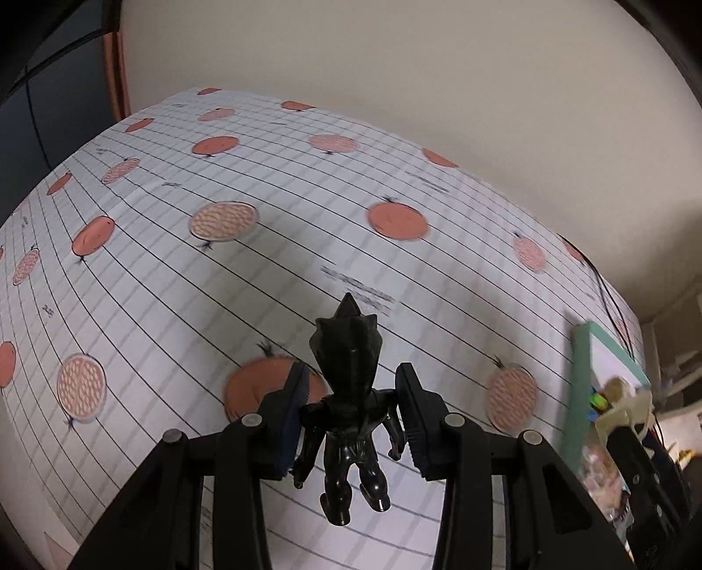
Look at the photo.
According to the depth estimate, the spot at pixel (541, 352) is 9 inches from the camera.
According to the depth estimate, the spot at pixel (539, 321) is 10 inches from the camera.
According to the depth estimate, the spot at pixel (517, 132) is 13 inches from the camera.
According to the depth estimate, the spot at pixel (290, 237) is 10 inches from the camera.
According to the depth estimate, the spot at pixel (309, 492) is 6 inches from the camera.
